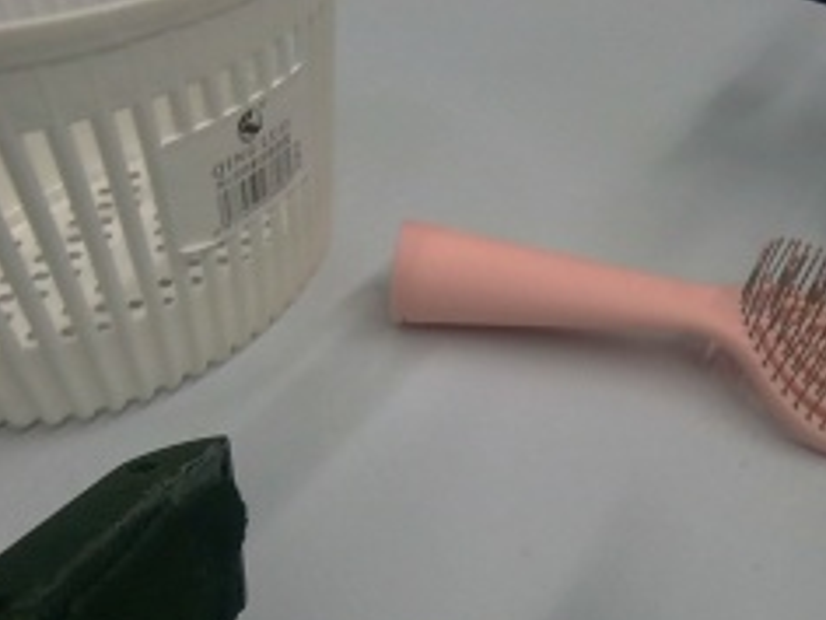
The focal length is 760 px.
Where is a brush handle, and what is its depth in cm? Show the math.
Pixel: (474, 281)
Edges: (393, 269), (737, 312)
Apparent size = √((737 − 393)² + (312 − 269)²) = 347 px
True size ≈ 10.4 cm
Distance from the camera = focal length × true size ÷ apparent size = 760 × 10.4 ÷ 347 = 22.8 cm
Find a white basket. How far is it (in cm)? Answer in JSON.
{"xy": [61, 148], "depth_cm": 14.0}
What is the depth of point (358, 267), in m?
0.256
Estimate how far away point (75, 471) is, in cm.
19.0
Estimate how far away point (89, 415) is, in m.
0.193
